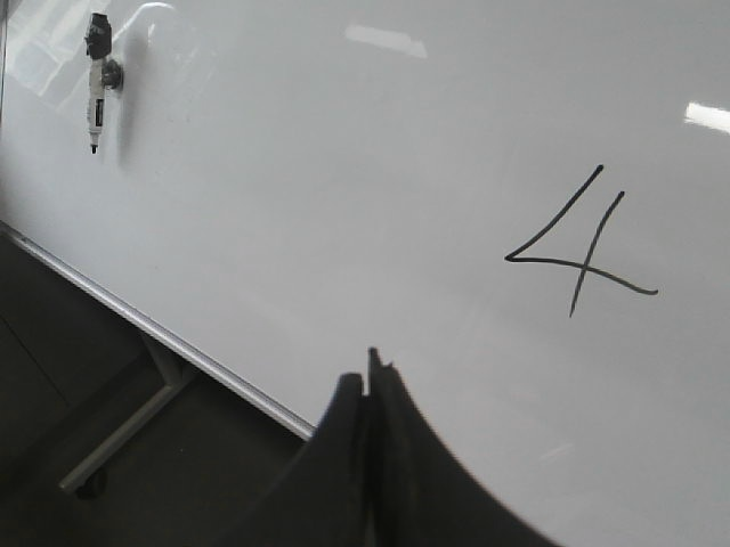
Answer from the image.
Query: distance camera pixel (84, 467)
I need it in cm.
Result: roughly 118.1 cm
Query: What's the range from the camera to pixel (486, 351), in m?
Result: roughly 0.414 m
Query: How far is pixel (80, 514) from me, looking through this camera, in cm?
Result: roughly 115.7 cm
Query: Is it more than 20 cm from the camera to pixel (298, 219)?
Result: yes
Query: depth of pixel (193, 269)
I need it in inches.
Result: roughly 22.3 in
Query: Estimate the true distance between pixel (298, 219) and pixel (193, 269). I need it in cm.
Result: roughly 14.5 cm
